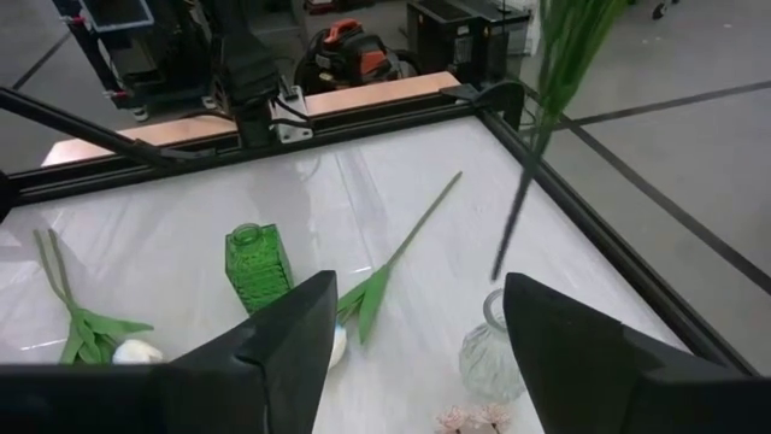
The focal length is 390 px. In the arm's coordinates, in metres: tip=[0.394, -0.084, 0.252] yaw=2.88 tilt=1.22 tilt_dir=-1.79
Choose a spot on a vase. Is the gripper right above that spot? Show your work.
Vase: pixel (493, 359)
Going straight down, the gripper lands: below the picture
Error right in the picture ≈ 0.050 m
Error up in the picture ≈ 0.081 m
Picture right, in the arm's axes = (cos(yaw), sin(yaw)) = (cos(2.88), sin(2.88)) = (-0.966, 0.259)
Picture up, in the arm's axes = (-sin(yaw), cos(yaw)) = (-0.259, -0.966)
Move = error right × picture right + error up × picture up = 0.050 × (-0.966, 0.259) + 0.081 × (-0.259, -0.966) = (-0.069, -0.065) m
Goal = tip + move = (0.394, -0.084) + (-0.069, -0.065) = (0.325, -0.149) m
Distance to move = √((-0.069)² + (-0.065)²) = 0.095 m
Lined up (within 0.02 m)? 0.095 ≥ 0.02, so no
